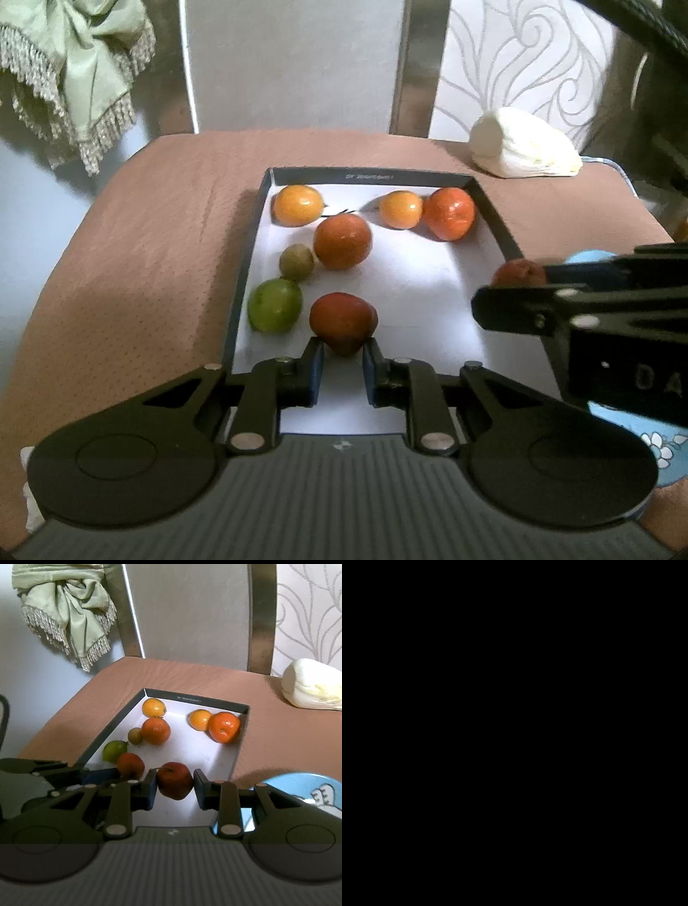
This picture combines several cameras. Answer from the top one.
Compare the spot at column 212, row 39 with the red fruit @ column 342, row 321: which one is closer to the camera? It's the red fruit @ column 342, row 321.
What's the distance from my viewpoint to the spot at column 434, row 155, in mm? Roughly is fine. 361 mm from the camera.
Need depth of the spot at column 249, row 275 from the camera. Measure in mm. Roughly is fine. Its depth is about 184 mm.
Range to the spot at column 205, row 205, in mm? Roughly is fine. I'd estimate 268 mm.
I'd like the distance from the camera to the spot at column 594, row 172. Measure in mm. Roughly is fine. Somewhere near 421 mm.
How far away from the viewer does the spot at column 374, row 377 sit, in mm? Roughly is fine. Maybe 102 mm.
